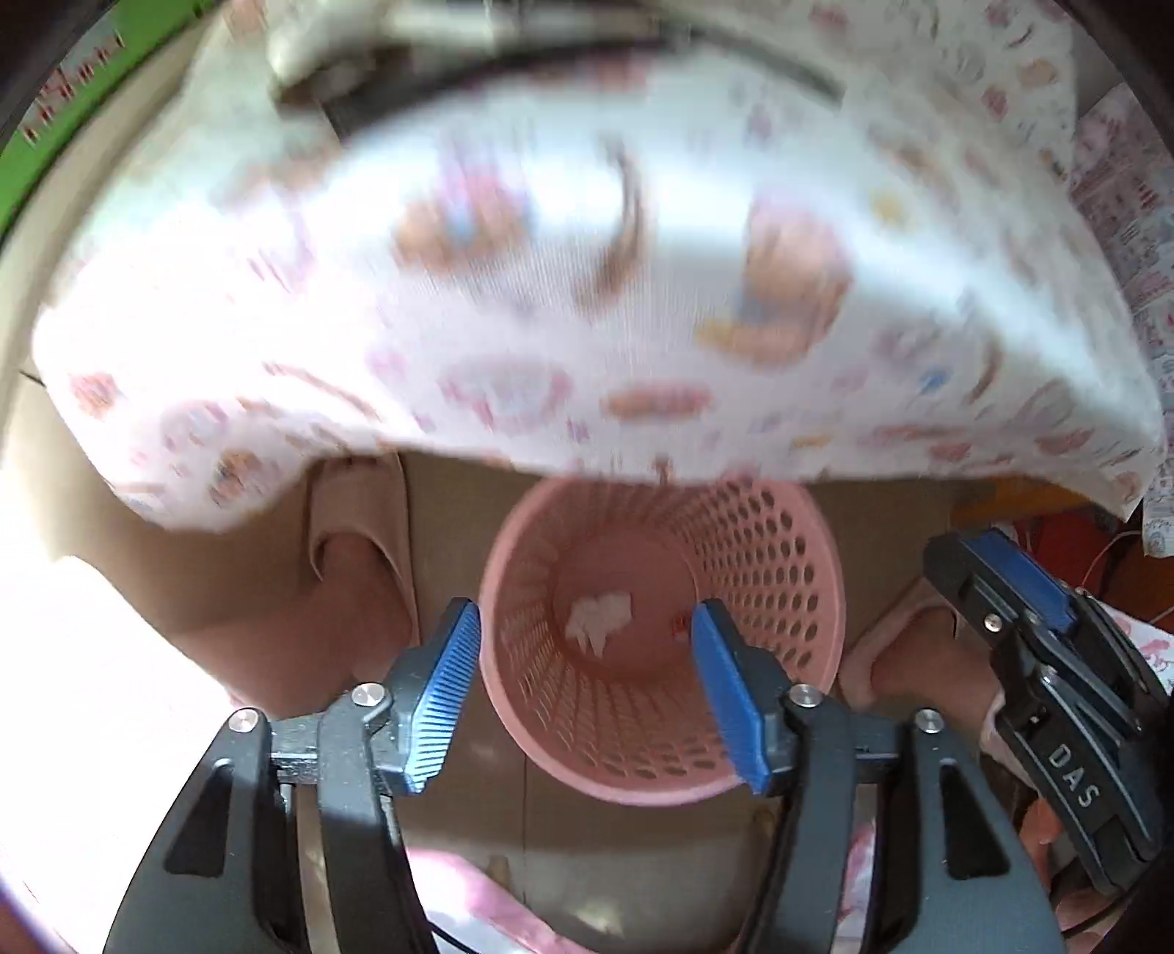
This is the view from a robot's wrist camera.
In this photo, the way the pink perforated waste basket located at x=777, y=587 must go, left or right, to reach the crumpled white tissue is left.
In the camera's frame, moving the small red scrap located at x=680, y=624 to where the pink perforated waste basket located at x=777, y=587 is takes 5 cm right, 7 cm up and 13 cm back.
